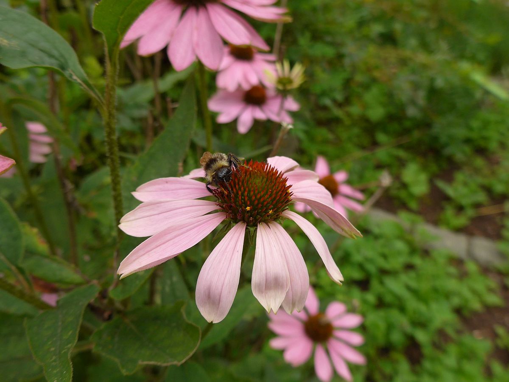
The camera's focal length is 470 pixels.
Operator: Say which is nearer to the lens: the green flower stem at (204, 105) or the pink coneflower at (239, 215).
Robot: The pink coneflower.
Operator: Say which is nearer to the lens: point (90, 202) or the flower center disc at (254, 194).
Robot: The flower center disc at (254, 194).
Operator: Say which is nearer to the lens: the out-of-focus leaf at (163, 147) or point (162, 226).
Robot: Point (162, 226).
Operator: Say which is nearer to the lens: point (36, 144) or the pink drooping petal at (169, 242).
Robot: The pink drooping petal at (169, 242).
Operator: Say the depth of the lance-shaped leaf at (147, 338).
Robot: 187 millimetres.
